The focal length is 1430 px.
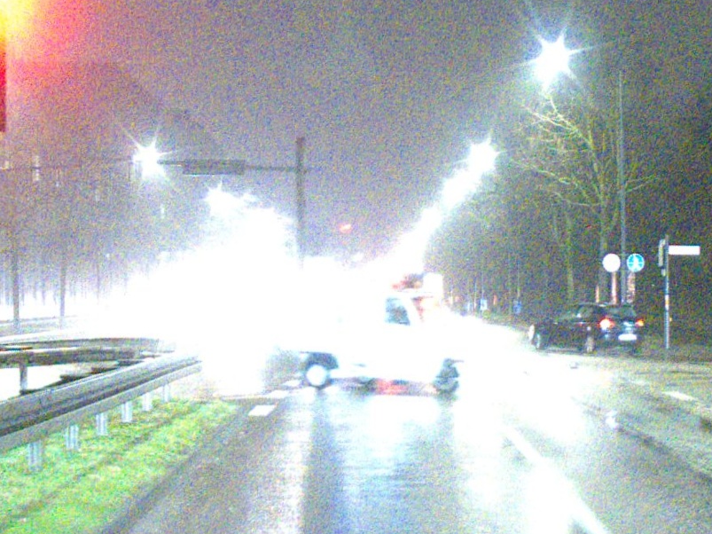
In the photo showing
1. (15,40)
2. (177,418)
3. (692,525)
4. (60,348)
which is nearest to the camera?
(15,40)

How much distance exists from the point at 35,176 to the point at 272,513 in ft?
121

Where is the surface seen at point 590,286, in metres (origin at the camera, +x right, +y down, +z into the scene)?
(8.71, 0.71, 52.71)

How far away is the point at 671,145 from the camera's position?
58224 mm

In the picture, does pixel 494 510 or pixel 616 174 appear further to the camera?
pixel 616 174

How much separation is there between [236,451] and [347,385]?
374 inches

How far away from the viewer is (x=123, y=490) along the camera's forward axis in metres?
10.3

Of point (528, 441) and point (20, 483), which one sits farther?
point (528, 441)

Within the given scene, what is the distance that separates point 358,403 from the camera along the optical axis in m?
23.4

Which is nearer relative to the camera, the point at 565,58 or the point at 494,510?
the point at 494,510

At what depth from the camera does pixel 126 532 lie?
9.39 meters

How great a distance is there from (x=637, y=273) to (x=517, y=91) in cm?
1019

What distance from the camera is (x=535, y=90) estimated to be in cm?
5873

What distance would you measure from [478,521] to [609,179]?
165 ft

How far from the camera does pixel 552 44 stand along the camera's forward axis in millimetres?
58986

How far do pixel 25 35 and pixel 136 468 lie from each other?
392 cm

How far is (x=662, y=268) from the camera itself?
172 feet

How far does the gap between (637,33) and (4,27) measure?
158 ft

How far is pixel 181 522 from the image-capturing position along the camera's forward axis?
10.0 m

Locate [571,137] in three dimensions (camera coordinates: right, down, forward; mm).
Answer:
(8743, -5014, 57924)

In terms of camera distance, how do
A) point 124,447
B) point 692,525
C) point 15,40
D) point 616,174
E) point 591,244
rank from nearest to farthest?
point 15,40 < point 692,525 < point 124,447 < point 591,244 < point 616,174

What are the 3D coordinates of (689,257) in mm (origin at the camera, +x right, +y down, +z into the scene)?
(10761, -294, 45754)

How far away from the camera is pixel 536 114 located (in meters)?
57.2
